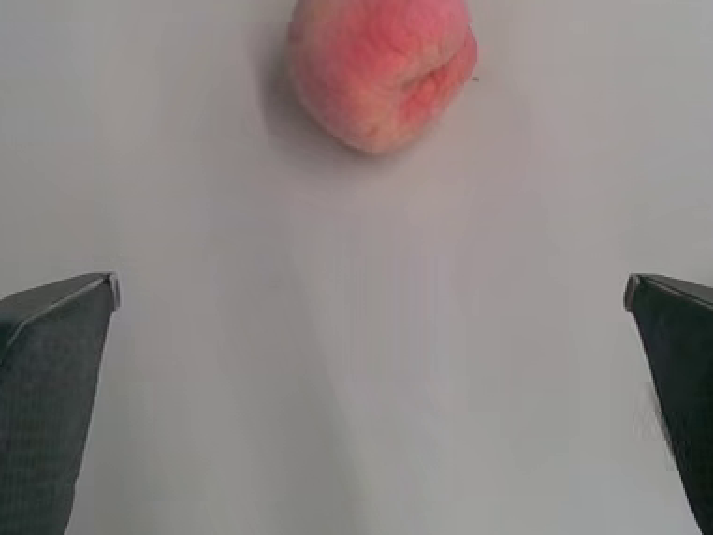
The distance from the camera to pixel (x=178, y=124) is 242 millimetres.
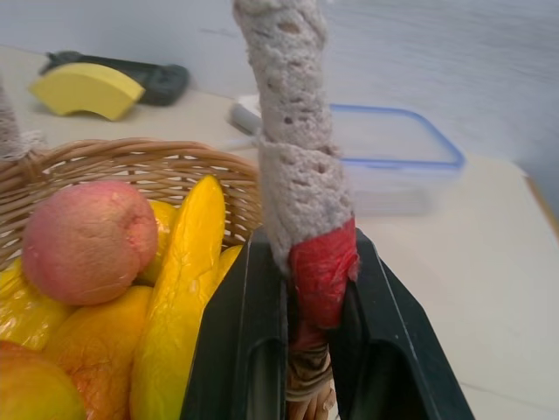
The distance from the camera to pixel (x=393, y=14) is 498 millimetres.
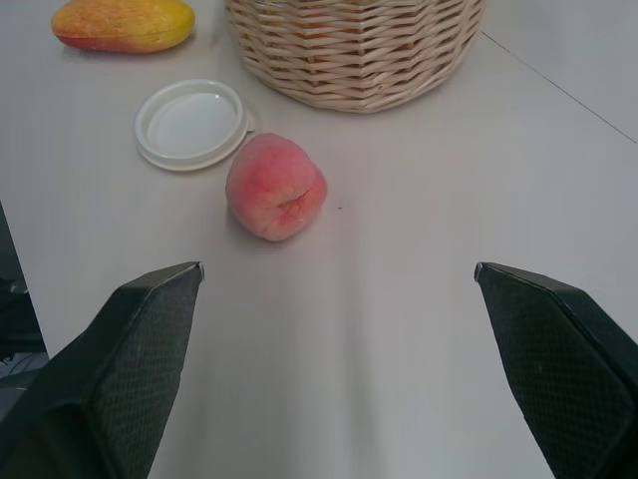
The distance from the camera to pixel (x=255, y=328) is 224 millimetres.
